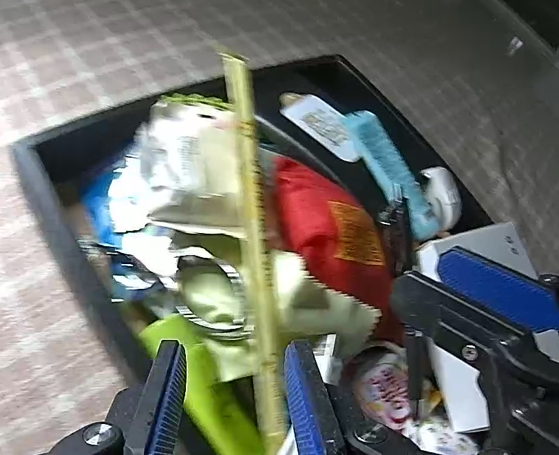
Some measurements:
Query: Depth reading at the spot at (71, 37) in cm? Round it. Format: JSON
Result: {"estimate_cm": 35}
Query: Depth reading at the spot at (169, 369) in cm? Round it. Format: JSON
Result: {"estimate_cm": 10}
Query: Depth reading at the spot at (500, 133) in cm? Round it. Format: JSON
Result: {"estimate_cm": 57}
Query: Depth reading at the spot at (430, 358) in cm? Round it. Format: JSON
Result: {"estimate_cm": 23}
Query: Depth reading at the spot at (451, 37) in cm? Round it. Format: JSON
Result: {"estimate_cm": 69}
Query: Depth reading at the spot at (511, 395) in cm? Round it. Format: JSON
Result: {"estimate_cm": 12}
